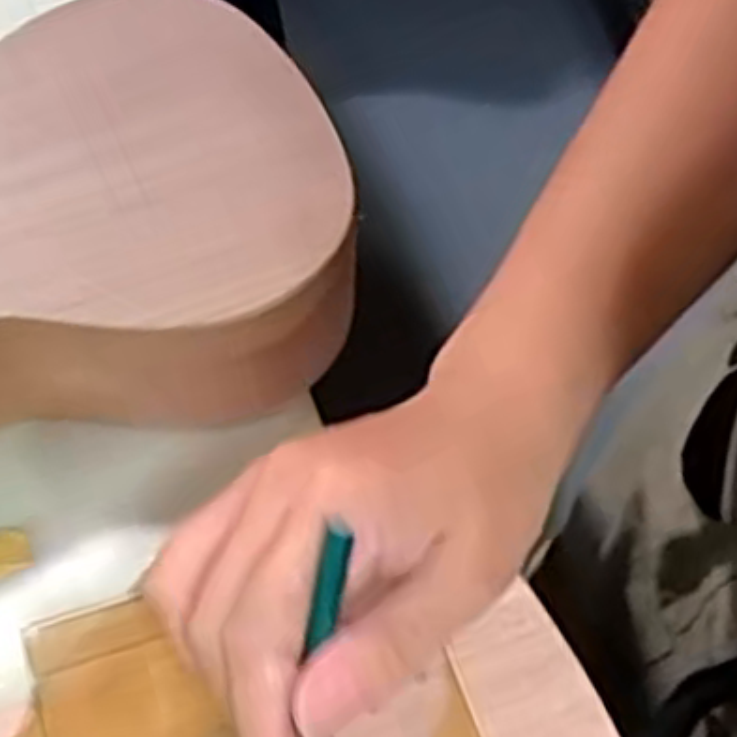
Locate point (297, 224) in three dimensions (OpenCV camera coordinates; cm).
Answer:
(-2.8, -5.7, 44.9)

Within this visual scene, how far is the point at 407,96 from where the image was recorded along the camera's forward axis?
5.455 ft

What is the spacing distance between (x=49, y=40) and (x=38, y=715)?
300 millimetres

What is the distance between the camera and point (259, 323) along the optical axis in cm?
43.4

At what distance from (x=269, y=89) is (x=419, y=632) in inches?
11.37

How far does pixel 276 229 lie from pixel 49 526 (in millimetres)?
147

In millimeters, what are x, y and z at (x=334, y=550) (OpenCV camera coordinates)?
(-8, 41, 262)

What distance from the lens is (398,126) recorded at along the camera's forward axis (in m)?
1.661

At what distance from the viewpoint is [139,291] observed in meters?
0.428

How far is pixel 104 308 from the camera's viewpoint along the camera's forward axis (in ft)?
1.379

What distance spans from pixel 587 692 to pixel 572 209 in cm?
14.2

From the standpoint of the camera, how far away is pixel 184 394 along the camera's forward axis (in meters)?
0.459

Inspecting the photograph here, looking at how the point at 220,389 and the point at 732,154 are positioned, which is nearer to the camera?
the point at 732,154

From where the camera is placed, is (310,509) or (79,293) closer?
(310,509)

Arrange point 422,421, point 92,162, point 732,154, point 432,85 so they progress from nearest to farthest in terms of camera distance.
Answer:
1. point 422,421
2. point 732,154
3. point 92,162
4. point 432,85

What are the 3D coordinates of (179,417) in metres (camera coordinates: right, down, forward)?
(-0.078, 0.020, 0.468)

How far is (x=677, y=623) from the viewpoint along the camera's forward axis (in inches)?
19.18

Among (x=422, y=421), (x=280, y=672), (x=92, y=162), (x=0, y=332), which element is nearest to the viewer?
(x=280, y=672)

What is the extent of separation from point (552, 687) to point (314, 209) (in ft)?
0.667

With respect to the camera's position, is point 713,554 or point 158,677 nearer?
point 158,677

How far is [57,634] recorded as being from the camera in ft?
1.137

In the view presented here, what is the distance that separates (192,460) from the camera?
46.7cm

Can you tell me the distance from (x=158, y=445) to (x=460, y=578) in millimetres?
212
